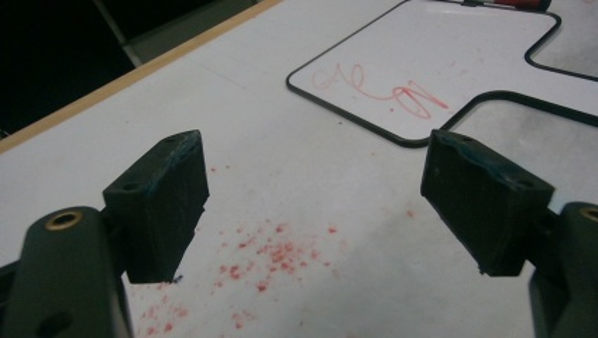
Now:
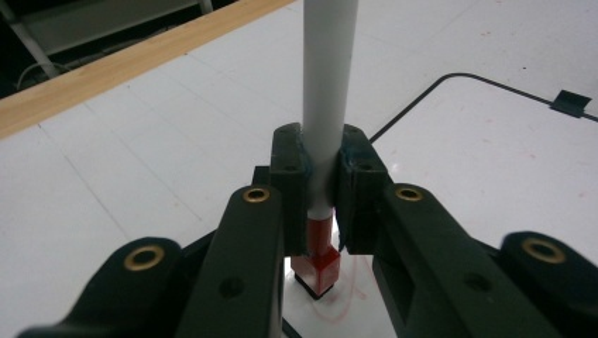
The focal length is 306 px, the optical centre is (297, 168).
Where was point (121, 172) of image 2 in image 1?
[227, 65]
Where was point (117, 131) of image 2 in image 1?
[222, 52]
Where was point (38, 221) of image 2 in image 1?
[194, 84]
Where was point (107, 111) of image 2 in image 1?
[215, 46]
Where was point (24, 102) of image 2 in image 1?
[168, 55]
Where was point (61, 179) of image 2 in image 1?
[199, 71]
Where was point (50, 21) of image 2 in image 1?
[146, 41]
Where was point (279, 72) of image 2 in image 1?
[308, 17]
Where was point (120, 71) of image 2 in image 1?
[216, 35]
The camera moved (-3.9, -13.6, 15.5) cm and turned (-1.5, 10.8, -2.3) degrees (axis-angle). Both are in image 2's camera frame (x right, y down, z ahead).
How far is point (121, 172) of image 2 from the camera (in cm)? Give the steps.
Match in image 1: (227, 65)
Lens distortion: small
With the camera's turn undone = (227, 65) rotated by (1.5, -10.8, 2.3) degrees = (167, 45)
Parallax in y = 45 - 172 = -127 px
Pixels from centre = 45 - 168 = -123 px
Depth = (focal length * move down - pixels from centre * move ahead) / parallax = (306 * (-13.6) - (-123) * 15.5) / (-127) = (-4161.6 - (-1906.5)) / (-127) = -2255.1 / (-127) = 17.8 cm
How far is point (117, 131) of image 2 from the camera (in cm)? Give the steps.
Match in image 1: (222, 52)
Lens distortion: small
With the camera's turn undone = (222, 52) rotated by (1.5, -10.8, 2.3) degrees = (161, 30)
Parallax in y = 30 - 131 = -101 px
Pixels from centre = 30 - 168 = -138 px
Depth = (focal length * move down - pixels from centre * move ahead) / parallax = (306 * (-13.6) - (-138) * 15.5) / (-101) = (-4161.6 - (-2139)) / (-101) = -2022.6 / (-101) = 20.0 cm
